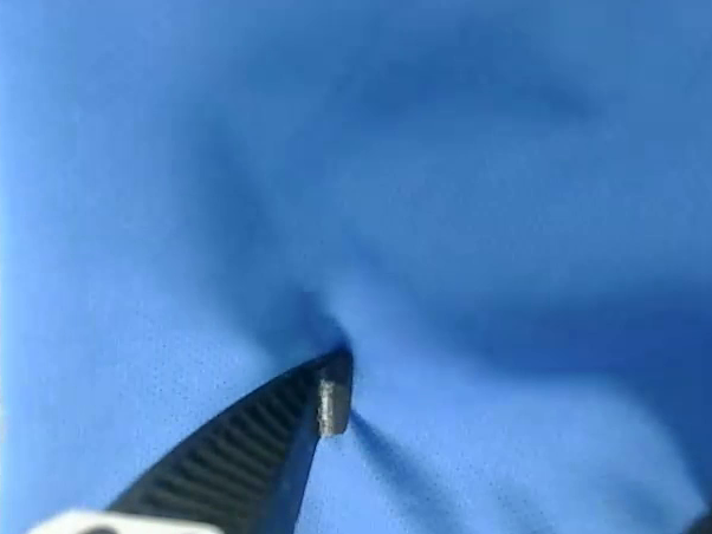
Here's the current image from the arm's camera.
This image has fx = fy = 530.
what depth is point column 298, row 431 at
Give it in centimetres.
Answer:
Its depth is about 10.4 centimetres.
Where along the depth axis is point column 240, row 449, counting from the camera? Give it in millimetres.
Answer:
Around 95 millimetres.
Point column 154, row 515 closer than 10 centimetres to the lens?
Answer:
Yes
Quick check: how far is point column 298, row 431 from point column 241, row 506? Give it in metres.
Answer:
I get 0.021 metres.
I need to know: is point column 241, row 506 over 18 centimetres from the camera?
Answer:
No
